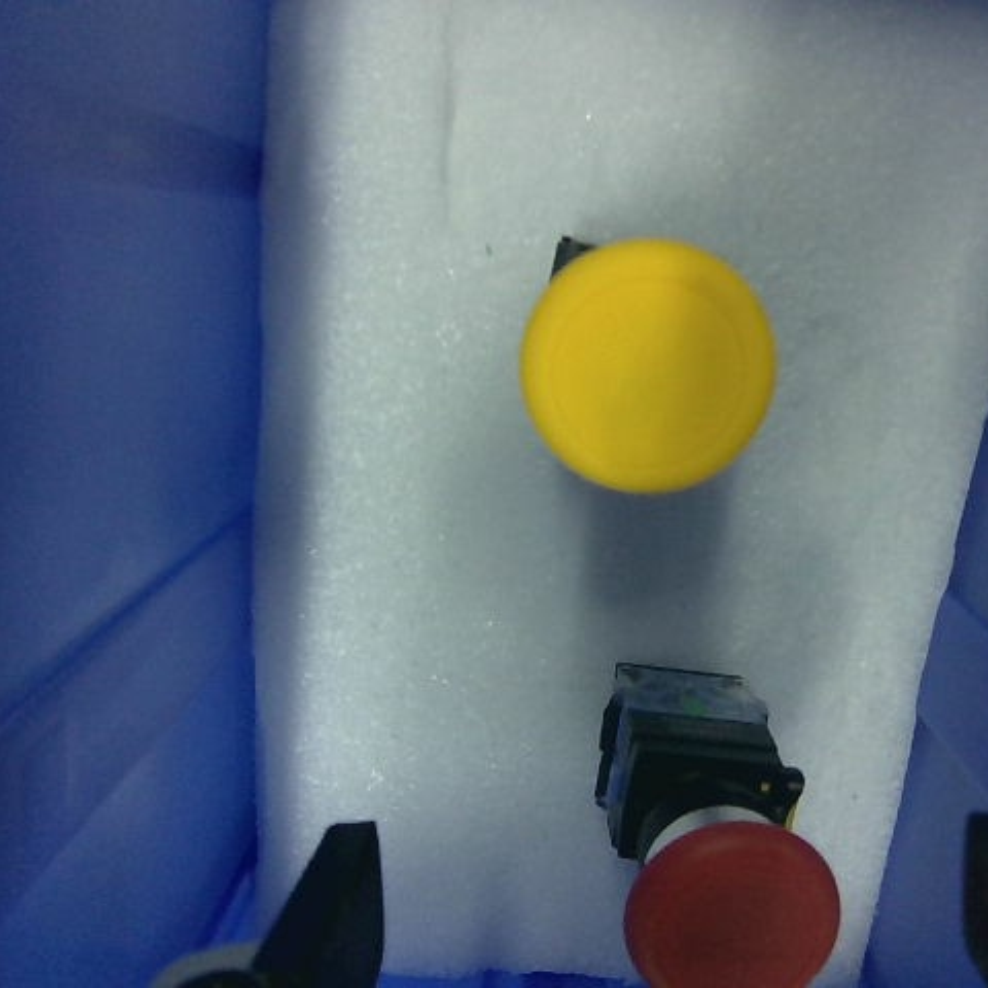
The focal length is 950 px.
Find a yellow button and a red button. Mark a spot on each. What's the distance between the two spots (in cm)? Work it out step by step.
Yellow button: pixel (647, 355), depth ~ 13.9 cm
Red button: pixel (737, 904), depth ~ 16.6 cm
Difference across the image ~ 9.3 cm
Depth difference = 16.6 - 13.9 = 2.7 cm
Total distance = sqrt(difference across the image**2 + depth difference**2) = sqrt(9.3**2 + 2.7**2) = 9.7 cm
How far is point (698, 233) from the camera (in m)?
0.21
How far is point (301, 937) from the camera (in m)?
0.11
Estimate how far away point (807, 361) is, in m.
0.22
